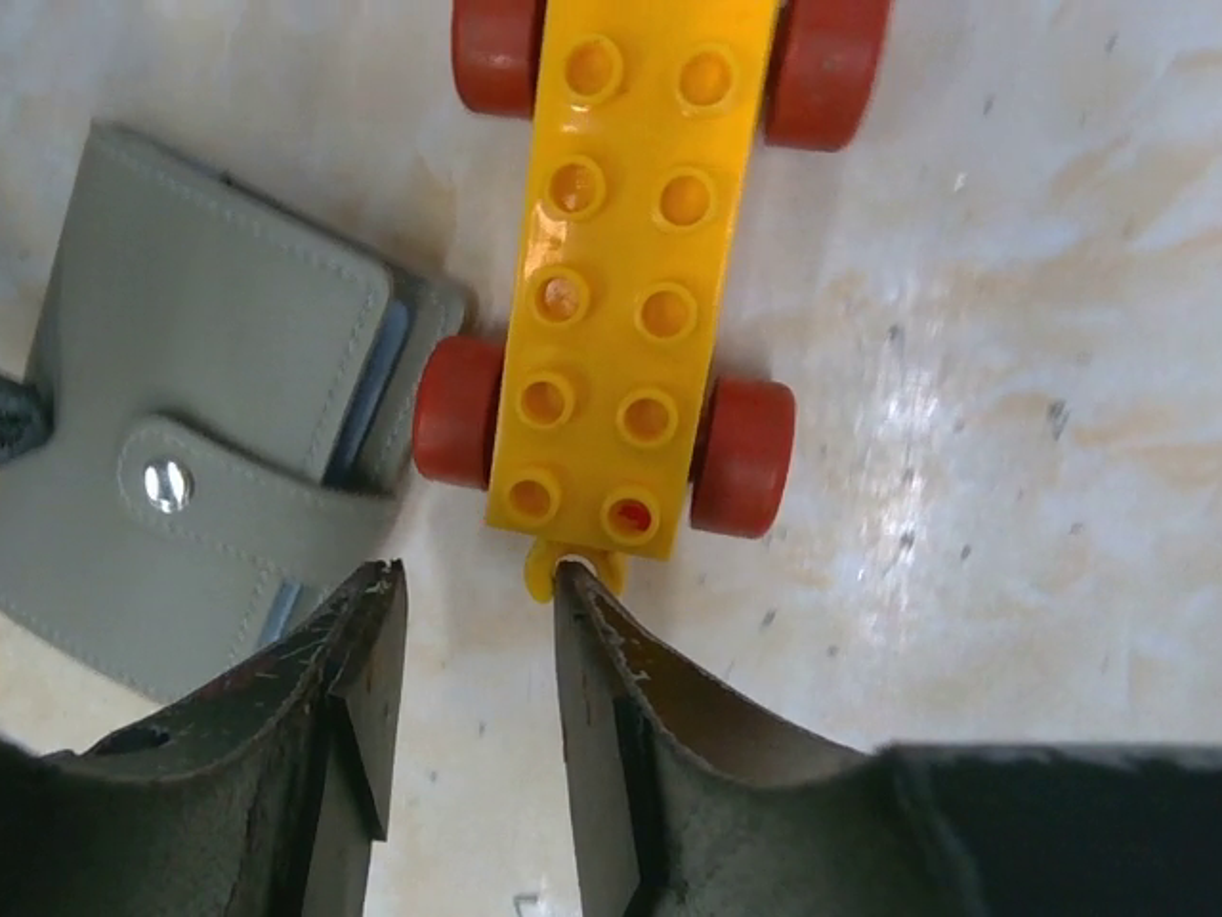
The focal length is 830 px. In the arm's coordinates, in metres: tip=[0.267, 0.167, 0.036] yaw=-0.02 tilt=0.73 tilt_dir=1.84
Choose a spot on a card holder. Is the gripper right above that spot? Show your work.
Card holder: at (165, 514)
Where the gripper would land: (501, 546)
Gap right in the image: about -0.059 m
Gap up in the image: about 0.009 m
Image right, in the arm's axes = (cos(yaw), sin(yaw)) = (cos(-0.02), sin(-0.02)) = (1.000, -0.020)
Image up, in the arm's axes = (-sin(yaw), cos(yaw)) = (0.020, 1.000)
Move = gap right * image right + gap up * image up = -0.059 * (1.000, -0.020) + 0.009 * (0.020, 1.000) = (-0.059, 0.010) m
Goal = tip + move = (0.267, 0.167) + (-0.059, 0.010) = (0.208, 0.177) m
Length of the move = sqrt((-0.059)^2 + 0.010^2) = 0.060 m
Lined up (within 0.02 m)? 0.060 >= 0.02, so no
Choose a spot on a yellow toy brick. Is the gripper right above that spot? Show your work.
Yellow toy brick: at (648, 65)
Where the gripper would land: (501, 546)
Gap right in the image: about 0.029 m
Gap up in the image: about 0.081 m
Image right, in the arm's axes = (cos(yaw), sin(yaw)) = (cos(-0.02), sin(-0.02)) = (1.000, -0.020)
Image up, in the arm's axes = (-sin(yaw), cos(yaw)) = (0.020, 1.000)
Move = gap right * image right + gap up * image up = 0.029 * (1.000, -0.020) + 0.081 * (0.020, 1.000) = (0.031, 0.080) m
Goal = tip + move = (0.267, 0.167) + (0.031, 0.080) = (0.298, 0.247) m
Length of the move = sqrt(0.031^2 + 0.080^2) = 0.086 m
Lined up (within 0.02 m)? 0.086 >= 0.02, so no
